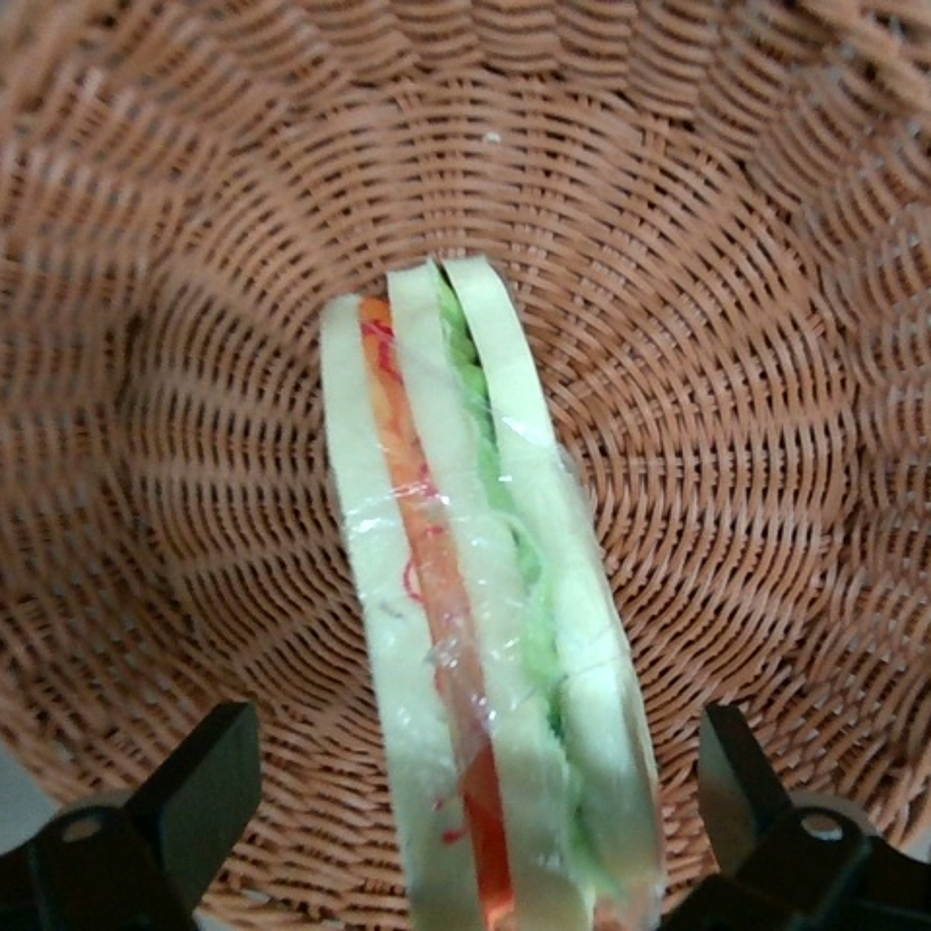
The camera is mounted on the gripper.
1. how much further forward from the jaw tips to the basket @ (846, 388)
Reply in plain English.
2.4 inches ahead.
2. Where do I need to move, side to side and up and down, to be pointing at the basket @ (846, 388)? Reply in plain English.
3.9 inches right and 2.7 inches up, roughly.
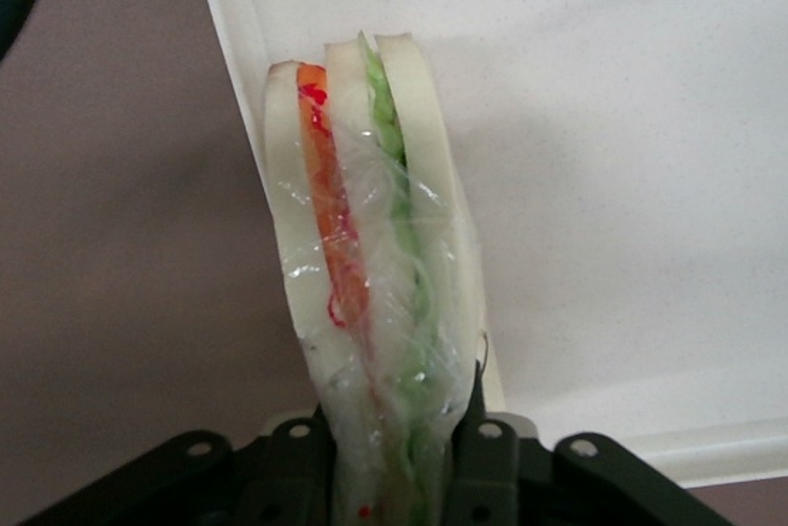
3. how much further forward from the jaw tips to the tray @ (676, 118)
Reply in plain English.
1.5 inches ahead.
4. Where do I need to move, side to side and up and down, to be pointing at the sandwich @ (362, 260)? Reply in plain English.
0.3 inches left and 1.9 inches up, roughly.
